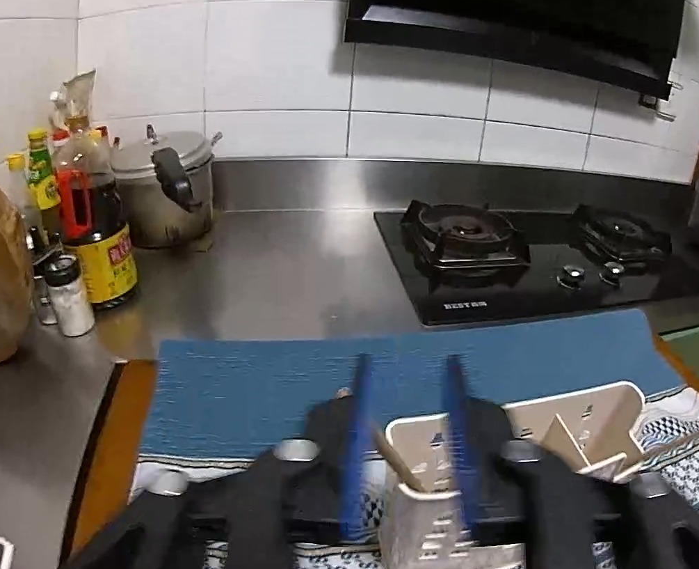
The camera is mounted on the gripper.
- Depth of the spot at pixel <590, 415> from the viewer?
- 28.1 cm
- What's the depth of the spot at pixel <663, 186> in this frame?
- 105.7 cm
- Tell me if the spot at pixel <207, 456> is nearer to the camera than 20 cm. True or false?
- False
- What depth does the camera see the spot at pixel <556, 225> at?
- 97.2 cm
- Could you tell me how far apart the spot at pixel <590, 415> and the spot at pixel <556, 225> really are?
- 80.6 cm
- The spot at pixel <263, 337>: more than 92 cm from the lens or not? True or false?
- False
